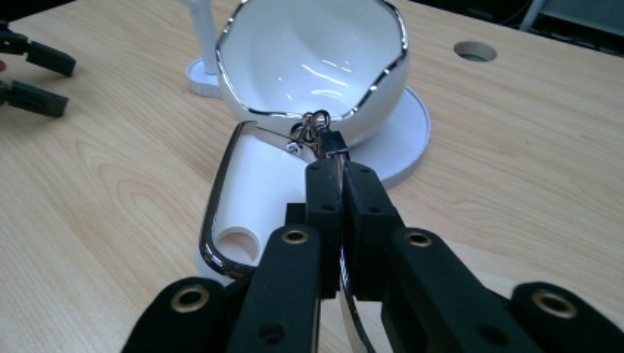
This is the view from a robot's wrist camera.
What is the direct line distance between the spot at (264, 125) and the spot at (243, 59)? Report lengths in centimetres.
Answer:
8.8
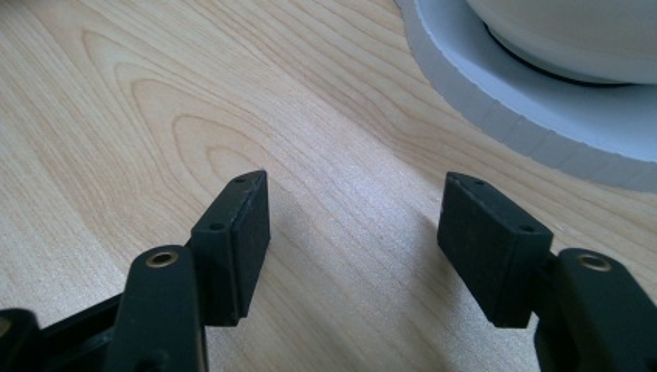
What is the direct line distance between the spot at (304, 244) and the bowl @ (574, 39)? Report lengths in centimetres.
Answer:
9.5
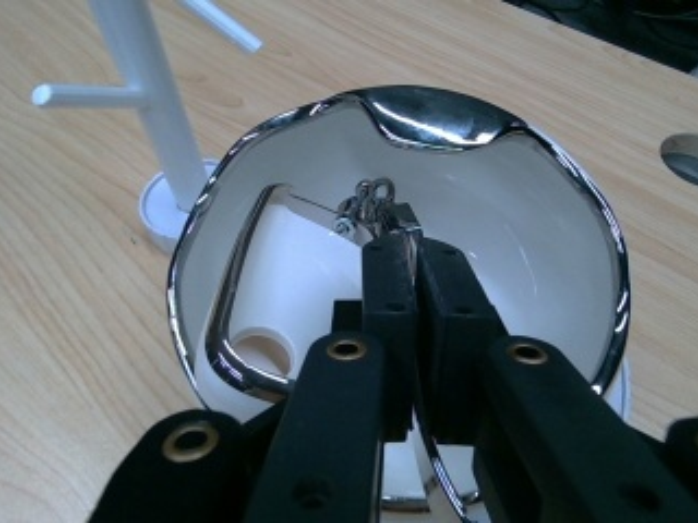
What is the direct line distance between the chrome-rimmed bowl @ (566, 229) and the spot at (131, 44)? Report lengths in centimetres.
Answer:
16.7
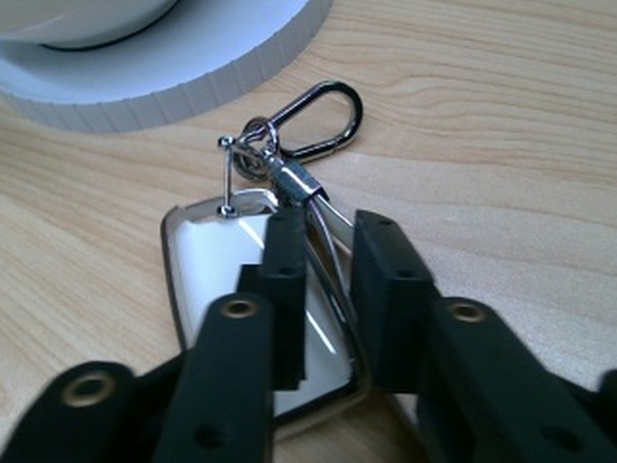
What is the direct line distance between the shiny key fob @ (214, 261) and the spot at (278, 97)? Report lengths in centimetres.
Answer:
8.3
